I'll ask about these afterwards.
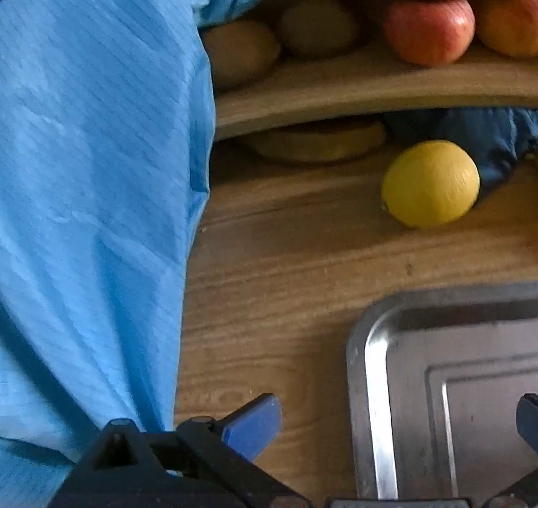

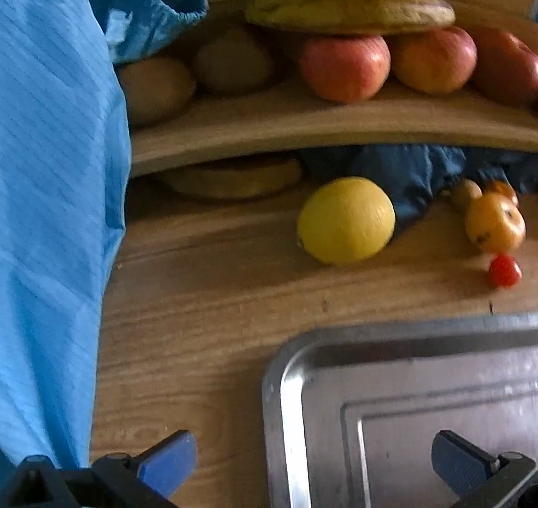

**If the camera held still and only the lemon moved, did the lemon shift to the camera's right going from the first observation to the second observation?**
No.

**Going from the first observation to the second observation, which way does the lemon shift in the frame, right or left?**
Left.

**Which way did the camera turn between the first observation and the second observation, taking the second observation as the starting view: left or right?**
Left.

